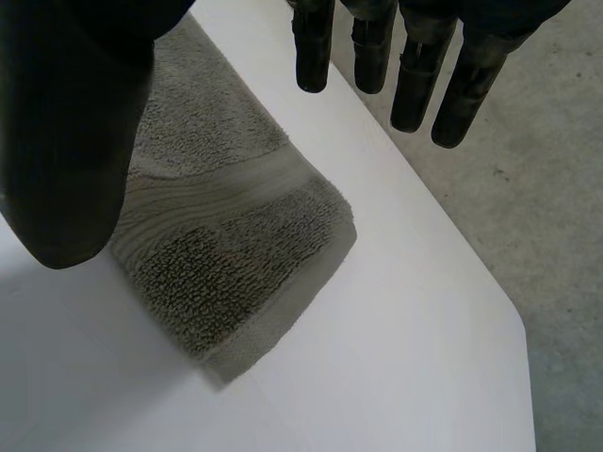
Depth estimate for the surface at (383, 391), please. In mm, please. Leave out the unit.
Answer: 257
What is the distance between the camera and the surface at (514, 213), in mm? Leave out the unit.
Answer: 600
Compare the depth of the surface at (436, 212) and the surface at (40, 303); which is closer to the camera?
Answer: surface at (40, 303)
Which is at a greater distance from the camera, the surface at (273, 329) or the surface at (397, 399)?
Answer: surface at (397, 399)
